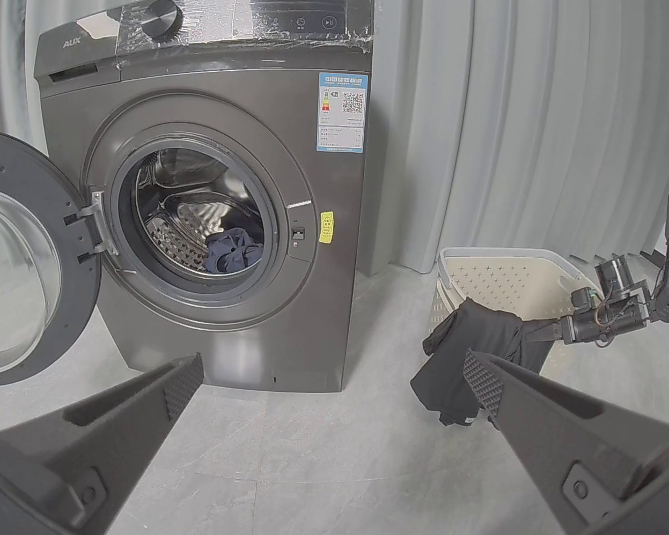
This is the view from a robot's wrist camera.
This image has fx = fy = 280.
deeper of pixel <307, 109> and pixel <357, 354> = pixel <357, 354>
deeper of pixel <307, 376> and pixel <283, 30> = pixel <307, 376>
deeper of pixel <545, 334> and pixel <244, 217> = pixel <244, 217>
